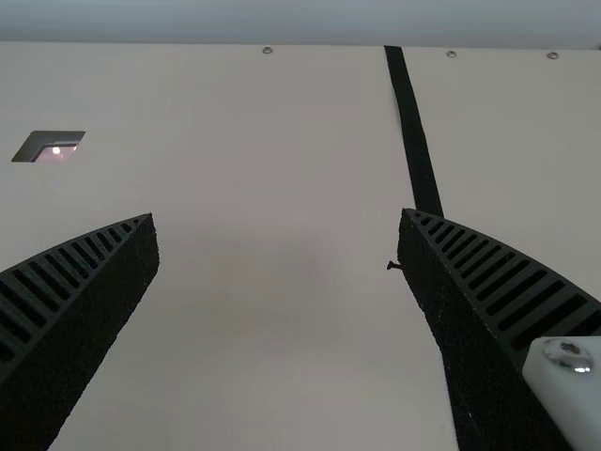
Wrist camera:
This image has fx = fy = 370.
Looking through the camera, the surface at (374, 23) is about 54.0 cm away.
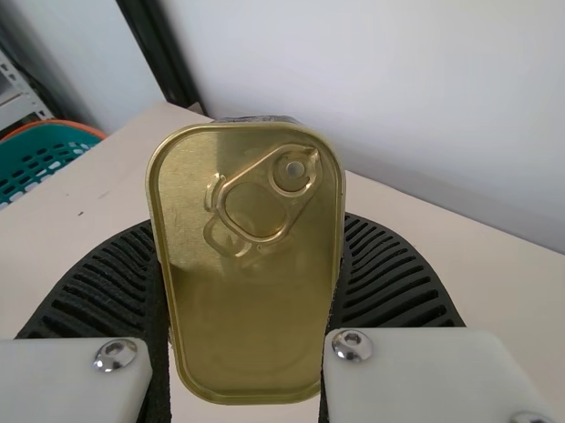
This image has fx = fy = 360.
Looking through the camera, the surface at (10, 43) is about 121.2 cm away.
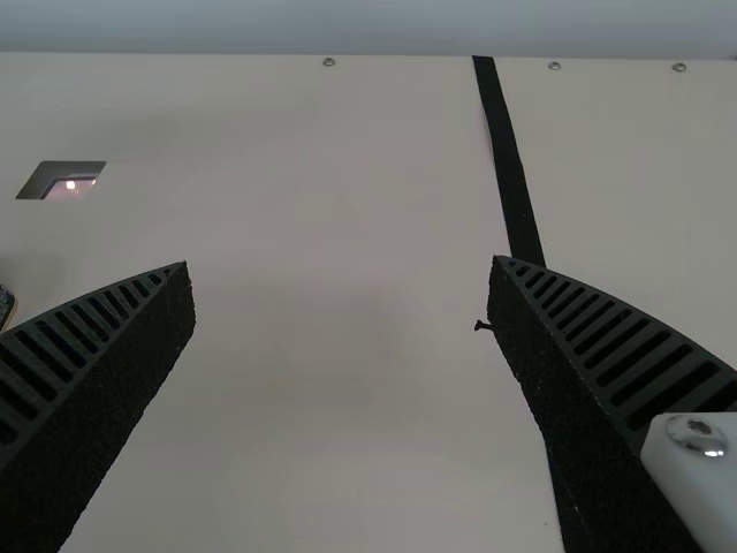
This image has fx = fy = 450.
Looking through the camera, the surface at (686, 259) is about 33.9 cm away.
